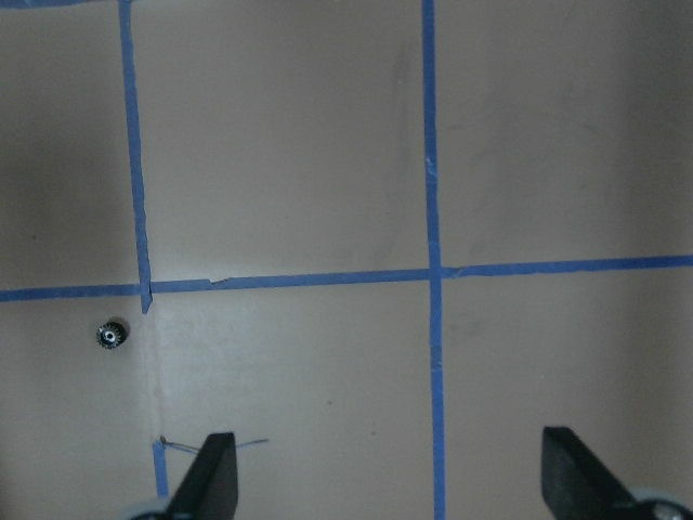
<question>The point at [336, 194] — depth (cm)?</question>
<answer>41.6 centimetres.</answer>
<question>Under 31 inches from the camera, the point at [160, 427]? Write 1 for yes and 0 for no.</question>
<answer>1</answer>
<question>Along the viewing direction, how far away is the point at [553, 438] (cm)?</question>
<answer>13.8 centimetres.</answer>
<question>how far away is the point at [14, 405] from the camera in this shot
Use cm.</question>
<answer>43.7 centimetres.</answer>
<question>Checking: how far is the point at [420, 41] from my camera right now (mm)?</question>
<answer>402 millimetres.</answer>
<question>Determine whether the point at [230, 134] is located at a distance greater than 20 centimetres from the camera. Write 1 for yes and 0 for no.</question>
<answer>1</answer>
